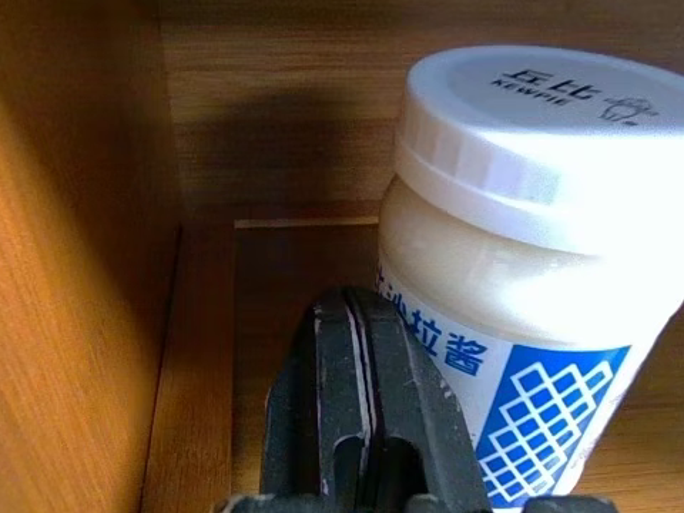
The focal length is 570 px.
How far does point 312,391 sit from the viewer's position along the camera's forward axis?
73 mm

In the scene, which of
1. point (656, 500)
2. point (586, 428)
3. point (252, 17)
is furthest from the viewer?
point (252, 17)

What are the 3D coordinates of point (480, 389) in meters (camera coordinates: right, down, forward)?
(0.025, 0.024, 0.100)

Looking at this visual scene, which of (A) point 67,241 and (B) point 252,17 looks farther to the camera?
(B) point 252,17

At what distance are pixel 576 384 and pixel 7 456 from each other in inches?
3.52

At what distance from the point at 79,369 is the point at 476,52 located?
9.8 centimetres

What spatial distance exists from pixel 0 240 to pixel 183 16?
0.555ft

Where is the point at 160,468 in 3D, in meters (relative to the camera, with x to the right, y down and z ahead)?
(-0.046, 0.054, 0.137)

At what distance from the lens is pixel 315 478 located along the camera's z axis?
0.06m

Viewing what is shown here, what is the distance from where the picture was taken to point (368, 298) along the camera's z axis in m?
0.09

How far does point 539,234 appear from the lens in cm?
7.7

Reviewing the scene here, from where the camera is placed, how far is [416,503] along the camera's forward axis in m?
0.06

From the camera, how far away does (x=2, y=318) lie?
7.3 cm

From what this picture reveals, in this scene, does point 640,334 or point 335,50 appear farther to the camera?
point 335,50

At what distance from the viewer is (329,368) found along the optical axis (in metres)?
0.08

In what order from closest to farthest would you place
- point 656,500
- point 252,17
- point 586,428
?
1. point 586,428
2. point 656,500
3. point 252,17

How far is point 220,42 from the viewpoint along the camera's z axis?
223 millimetres

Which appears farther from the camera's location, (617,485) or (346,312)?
(617,485)

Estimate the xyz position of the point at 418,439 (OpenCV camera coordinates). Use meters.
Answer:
(0.009, 0.022, 0.067)

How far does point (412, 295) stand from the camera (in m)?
0.09

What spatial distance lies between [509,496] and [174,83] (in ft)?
0.65

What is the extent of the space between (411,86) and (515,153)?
25 mm
